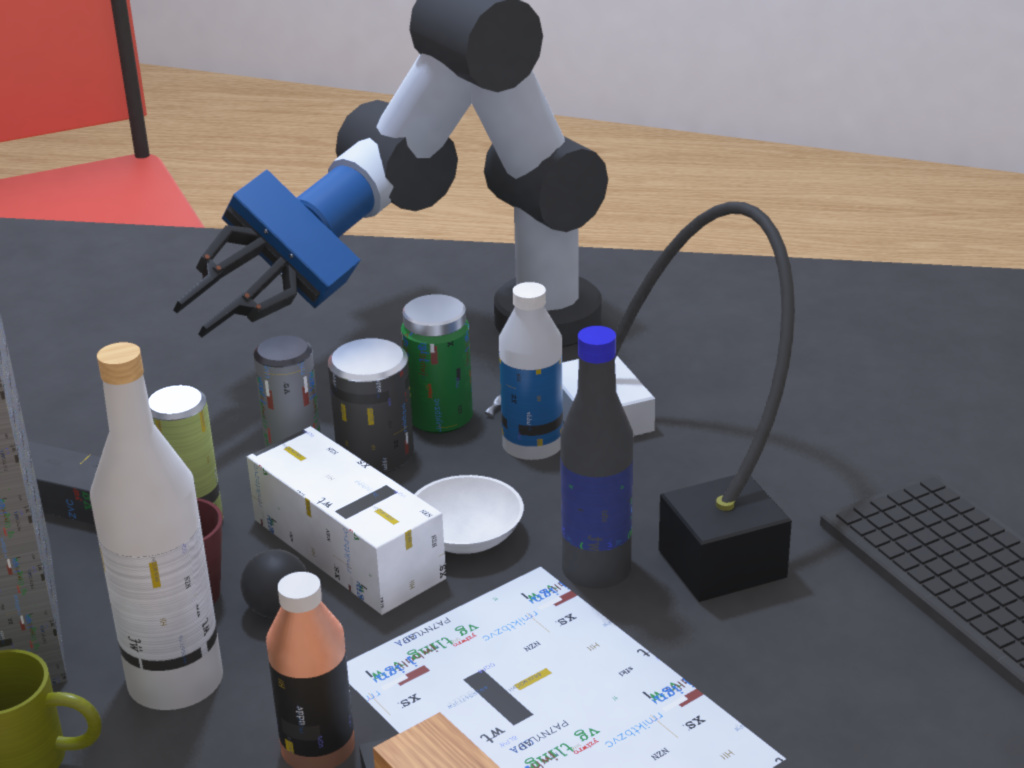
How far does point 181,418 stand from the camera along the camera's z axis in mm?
1408

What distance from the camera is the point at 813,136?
13.727ft

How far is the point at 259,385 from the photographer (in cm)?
150.2

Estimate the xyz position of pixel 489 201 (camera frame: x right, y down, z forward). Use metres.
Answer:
(-0.054, -0.439, 3.974)

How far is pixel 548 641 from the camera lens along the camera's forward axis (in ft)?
4.418

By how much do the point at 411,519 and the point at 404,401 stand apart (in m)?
0.187

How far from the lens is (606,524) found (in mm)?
1369

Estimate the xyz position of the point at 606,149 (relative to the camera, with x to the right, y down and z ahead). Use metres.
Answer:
(0.242, -0.599, 4.220)

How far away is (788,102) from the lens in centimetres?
416.3

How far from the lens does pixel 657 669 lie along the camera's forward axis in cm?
131.4

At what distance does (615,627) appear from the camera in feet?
4.460

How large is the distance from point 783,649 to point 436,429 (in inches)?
17.14

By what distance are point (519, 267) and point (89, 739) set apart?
722 millimetres

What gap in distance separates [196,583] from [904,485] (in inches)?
25.45

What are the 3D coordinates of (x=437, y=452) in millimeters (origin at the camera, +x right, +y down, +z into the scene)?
(-72, 66, 1587)

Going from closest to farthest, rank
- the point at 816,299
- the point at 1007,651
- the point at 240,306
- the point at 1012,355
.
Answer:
the point at 1007,651 → the point at 240,306 → the point at 1012,355 → the point at 816,299

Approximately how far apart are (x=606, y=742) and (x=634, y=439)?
0.416 meters

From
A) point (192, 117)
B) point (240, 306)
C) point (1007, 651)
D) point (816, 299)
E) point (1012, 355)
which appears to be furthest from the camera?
point (192, 117)

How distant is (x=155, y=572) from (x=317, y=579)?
132 millimetres

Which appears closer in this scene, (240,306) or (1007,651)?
(1007,651)

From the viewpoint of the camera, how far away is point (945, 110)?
4.024m

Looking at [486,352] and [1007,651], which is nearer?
[1007,651]
